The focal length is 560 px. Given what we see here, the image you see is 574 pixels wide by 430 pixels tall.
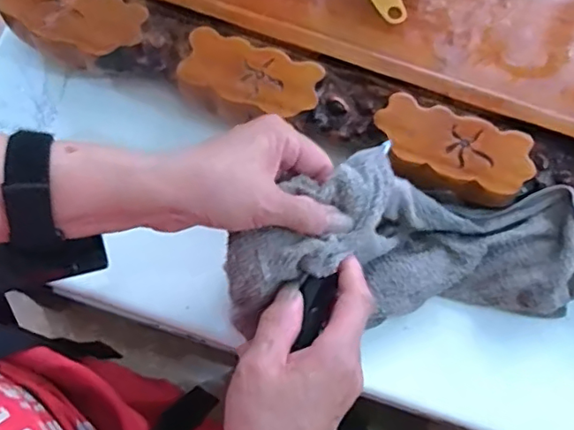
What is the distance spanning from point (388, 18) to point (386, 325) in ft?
0.809

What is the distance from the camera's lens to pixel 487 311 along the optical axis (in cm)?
45.5

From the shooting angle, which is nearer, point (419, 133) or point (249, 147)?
point (249, 147)

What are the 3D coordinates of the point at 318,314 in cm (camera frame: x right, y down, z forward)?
(1.8, 6.2, 34.4)

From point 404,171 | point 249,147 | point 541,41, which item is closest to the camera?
point 249,147

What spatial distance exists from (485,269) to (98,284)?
299 millimetres

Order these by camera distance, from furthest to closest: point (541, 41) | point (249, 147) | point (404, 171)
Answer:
point (541, 41) → point (404, 171) → point (249, 147)

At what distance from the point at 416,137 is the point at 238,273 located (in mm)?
180

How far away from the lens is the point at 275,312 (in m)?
0.329

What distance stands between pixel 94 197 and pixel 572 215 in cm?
34.6

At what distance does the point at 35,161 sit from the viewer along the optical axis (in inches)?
11.11

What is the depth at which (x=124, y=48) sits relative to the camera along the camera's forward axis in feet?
1.417

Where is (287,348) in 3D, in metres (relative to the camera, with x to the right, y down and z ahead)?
(0.000, 0.076, 0.317)

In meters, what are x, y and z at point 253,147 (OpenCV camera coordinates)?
(-0.019, -0.037, 0.317)

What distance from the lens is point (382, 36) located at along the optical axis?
0.462m

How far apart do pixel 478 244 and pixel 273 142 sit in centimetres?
19.3

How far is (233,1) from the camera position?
1.493 ft

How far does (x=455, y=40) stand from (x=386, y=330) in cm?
24.0

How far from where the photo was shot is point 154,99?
464 millimetres

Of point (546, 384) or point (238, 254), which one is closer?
point (238, 254)

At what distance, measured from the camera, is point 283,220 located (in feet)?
1.070

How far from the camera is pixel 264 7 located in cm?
45.7

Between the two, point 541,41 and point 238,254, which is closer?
point 238,254
